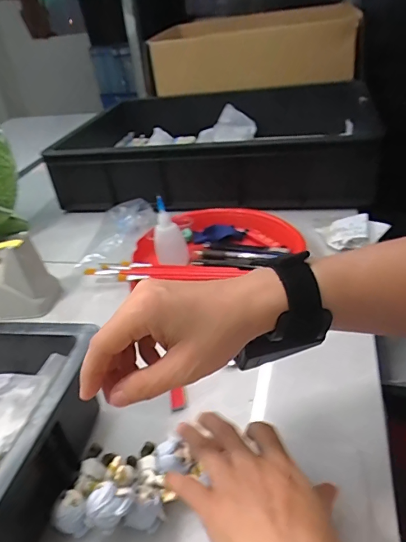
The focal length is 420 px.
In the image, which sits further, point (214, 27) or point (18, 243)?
point (214, 27)

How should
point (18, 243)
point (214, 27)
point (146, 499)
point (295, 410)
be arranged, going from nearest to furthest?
point (146, 499), point (295, 410), point (18, 243), point (214, 27)

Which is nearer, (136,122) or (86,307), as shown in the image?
(86,307)

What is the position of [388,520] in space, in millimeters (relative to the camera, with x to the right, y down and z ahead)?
(137, 185, 309)

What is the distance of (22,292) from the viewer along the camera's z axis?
544mm

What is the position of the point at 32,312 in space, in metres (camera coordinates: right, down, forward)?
(-0.226, 0.055, 0.554)

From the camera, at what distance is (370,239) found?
585 millimetres

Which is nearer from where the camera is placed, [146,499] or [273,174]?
[146,499]

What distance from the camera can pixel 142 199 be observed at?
727 millimetres

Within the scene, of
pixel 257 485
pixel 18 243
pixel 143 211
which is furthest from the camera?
pixel 143 211

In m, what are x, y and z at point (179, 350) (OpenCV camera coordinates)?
(-0.014, 0.048, 0.254)

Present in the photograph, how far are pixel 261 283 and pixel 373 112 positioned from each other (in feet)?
2.381

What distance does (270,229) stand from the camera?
0.635 meters

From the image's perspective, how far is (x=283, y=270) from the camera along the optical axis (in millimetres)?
270

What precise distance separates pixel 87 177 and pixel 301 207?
1.260 ft

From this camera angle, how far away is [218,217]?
668 mm

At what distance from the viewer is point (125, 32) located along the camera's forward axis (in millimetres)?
1218

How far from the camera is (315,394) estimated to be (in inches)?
15.70

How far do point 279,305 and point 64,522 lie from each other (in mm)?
227

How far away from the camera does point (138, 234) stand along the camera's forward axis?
2.212 ft

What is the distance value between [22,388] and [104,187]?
1.471ft

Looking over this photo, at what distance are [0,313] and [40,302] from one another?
0.061 metres

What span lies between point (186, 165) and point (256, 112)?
14.46 inches
